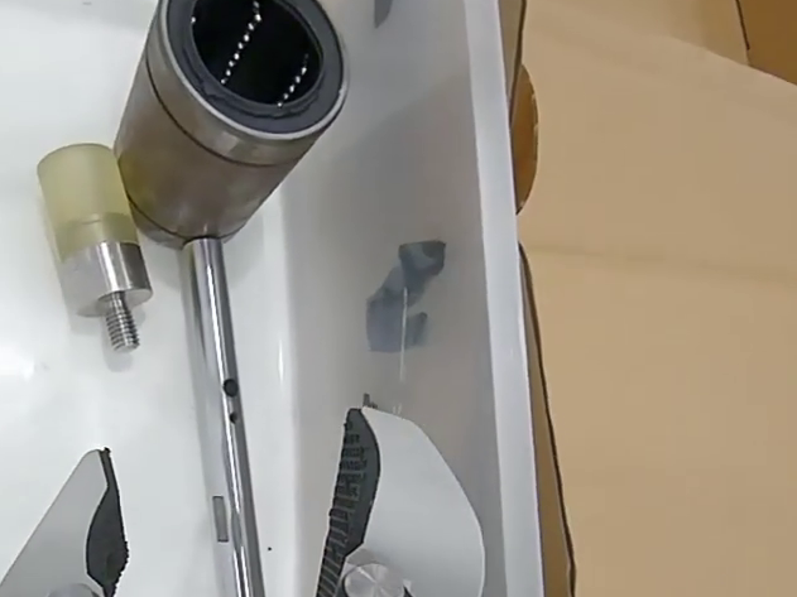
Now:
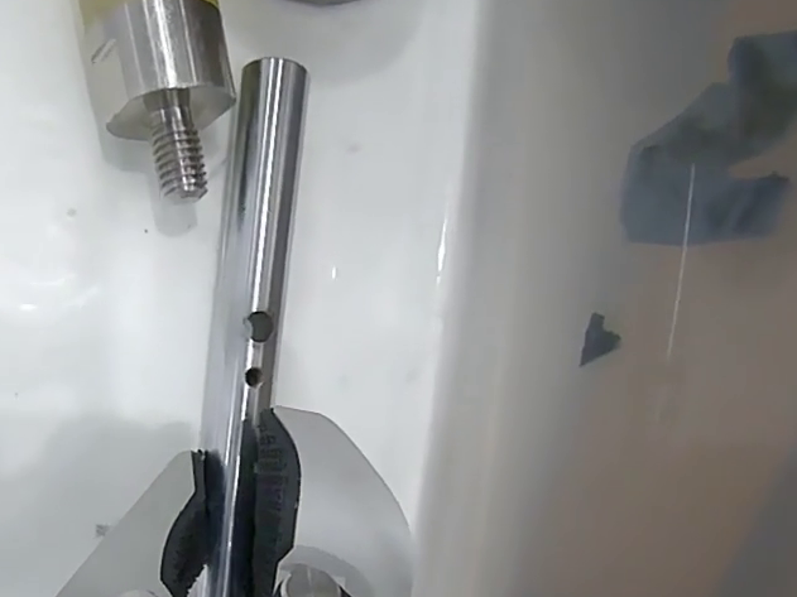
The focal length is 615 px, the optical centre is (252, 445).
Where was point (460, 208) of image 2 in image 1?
[296, 342]
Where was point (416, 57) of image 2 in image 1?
[257, 258]
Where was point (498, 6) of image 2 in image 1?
[302, 227]
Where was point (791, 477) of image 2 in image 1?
[450, 454]
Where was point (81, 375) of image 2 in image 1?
[63, 463]
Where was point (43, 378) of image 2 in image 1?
[38, 467]
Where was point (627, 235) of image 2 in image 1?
[375, 348]
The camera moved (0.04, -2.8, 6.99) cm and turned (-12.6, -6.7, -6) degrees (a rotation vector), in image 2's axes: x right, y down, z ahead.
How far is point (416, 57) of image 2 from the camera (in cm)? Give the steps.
Match in image 1: (257, 258)
Lens distortion: too large to triangulate
Estimated depth ≈ 12.9 cm
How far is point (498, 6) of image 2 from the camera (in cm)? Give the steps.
Match in image 1: (302, 227)
Lens distortion: too large to triangulate
Estimated depth ≈ 12.5 cm
